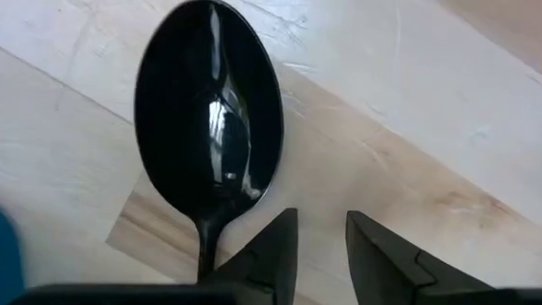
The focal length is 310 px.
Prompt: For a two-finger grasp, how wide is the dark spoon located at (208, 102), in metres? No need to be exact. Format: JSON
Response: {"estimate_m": 0.05}

